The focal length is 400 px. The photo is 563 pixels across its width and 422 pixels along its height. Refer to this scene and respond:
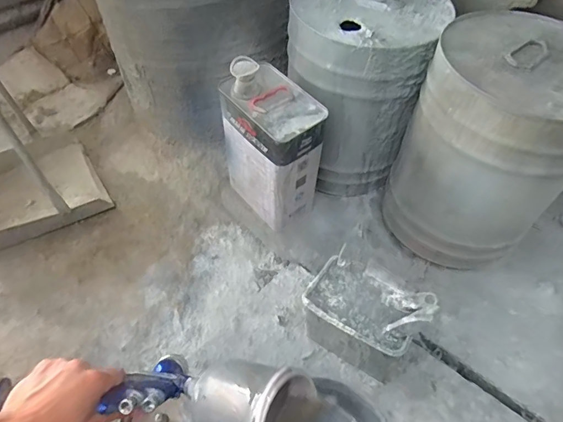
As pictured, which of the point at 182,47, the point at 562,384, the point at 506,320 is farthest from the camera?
the point at 182,47

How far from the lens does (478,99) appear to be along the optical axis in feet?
1.625

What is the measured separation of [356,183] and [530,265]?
349mm

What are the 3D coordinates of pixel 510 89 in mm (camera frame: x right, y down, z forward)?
(291, -155, 510)

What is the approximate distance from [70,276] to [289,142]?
1.888 feet

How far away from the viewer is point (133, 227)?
904 mm

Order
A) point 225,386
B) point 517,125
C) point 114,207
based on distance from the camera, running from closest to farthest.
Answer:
point 225,386 < point 517,125 < point 114,207

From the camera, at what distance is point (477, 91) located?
49.6cm

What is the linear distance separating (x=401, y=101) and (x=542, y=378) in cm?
47.5

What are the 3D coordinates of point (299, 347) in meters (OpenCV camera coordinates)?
(0.028, 0.218, 0.639)

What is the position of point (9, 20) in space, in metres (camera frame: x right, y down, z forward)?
(-0.984, -0.689, 1.446)

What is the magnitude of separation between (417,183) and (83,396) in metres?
0.544

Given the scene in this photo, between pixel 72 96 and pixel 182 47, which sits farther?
pixel 72 96

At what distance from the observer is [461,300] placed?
2.302ft

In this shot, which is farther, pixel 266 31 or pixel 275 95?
pixel 266 31

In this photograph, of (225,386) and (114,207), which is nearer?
(225,386)

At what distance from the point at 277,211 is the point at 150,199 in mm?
376

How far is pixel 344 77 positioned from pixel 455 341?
45.6 cm

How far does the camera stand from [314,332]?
2.026 ft

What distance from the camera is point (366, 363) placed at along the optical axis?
57.1cm

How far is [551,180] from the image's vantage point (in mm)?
551

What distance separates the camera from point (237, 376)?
0.403m

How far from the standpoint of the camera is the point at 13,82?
1.340 metres
